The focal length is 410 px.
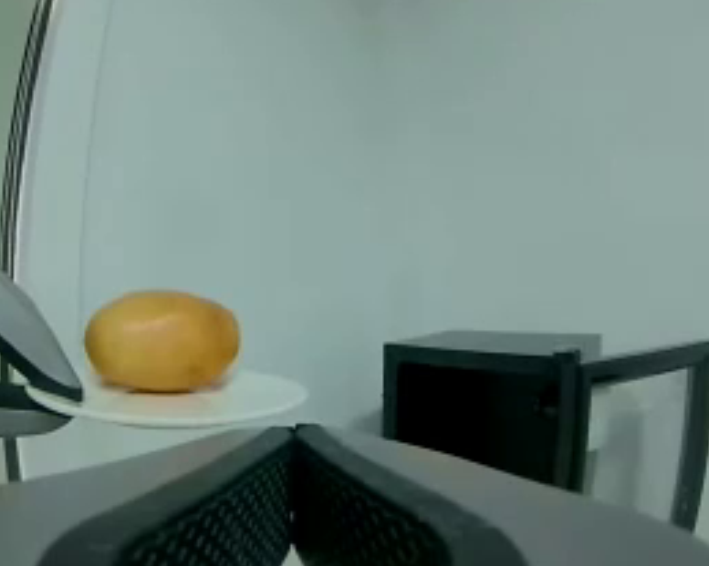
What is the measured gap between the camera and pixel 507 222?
1.136 meters

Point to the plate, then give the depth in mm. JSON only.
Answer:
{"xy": [203, 403], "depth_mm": 191}

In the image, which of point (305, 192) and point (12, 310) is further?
point (305, 192)

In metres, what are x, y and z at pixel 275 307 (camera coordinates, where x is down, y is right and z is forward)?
(0.061, -0.190, 0.983)

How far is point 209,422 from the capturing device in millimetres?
165

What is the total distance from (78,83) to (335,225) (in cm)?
73.5

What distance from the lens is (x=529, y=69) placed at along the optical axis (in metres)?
1.074

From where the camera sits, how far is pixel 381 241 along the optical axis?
1304mm

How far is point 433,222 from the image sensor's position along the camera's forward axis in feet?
4.163

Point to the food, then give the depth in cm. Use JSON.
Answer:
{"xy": [160, 343], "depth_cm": 20.3}

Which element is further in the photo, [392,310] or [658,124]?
[392,310]

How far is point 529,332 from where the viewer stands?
110.3 cm

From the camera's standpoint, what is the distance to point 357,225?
1219mm

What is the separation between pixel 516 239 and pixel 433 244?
0.823 feet

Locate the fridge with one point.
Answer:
(507, 397)

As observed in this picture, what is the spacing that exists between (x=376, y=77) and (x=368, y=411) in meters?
1.102

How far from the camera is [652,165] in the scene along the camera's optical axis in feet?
2.929

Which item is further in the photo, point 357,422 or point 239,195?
point 357,422

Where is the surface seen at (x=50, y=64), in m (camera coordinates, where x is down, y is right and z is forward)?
(-0.397, -0.553, 0.573)

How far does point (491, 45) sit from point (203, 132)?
0.909 m
